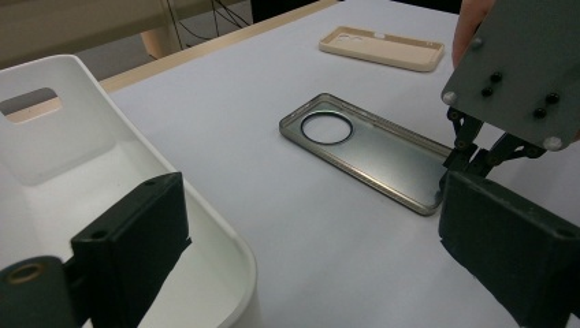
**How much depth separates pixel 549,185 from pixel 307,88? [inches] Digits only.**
5.0

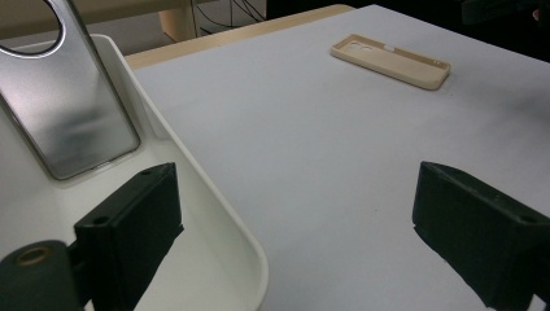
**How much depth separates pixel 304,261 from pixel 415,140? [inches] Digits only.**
4.0

